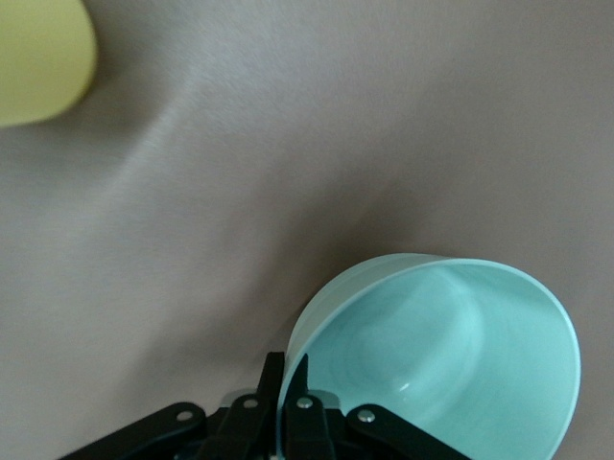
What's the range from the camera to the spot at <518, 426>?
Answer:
Around 0.171 meters.
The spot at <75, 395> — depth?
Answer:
Around 0.168 meters.
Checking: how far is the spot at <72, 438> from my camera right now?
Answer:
Around 0.172 meters.
